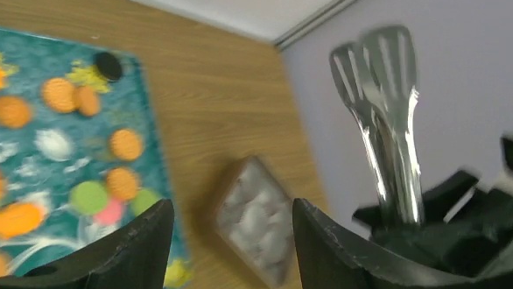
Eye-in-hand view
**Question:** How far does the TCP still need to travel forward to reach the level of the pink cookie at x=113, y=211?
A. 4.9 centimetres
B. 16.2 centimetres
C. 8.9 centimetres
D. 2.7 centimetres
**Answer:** B. 16.2 centimetres

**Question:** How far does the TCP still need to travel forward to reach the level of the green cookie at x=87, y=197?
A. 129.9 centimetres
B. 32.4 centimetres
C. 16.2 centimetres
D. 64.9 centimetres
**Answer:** C. 16.2 centimetres

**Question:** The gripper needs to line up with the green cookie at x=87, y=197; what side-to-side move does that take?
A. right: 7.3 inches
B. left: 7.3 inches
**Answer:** B. left: 7.3 inches

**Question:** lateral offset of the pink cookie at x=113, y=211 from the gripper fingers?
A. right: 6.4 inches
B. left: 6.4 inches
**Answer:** B. left: 6.4 inches

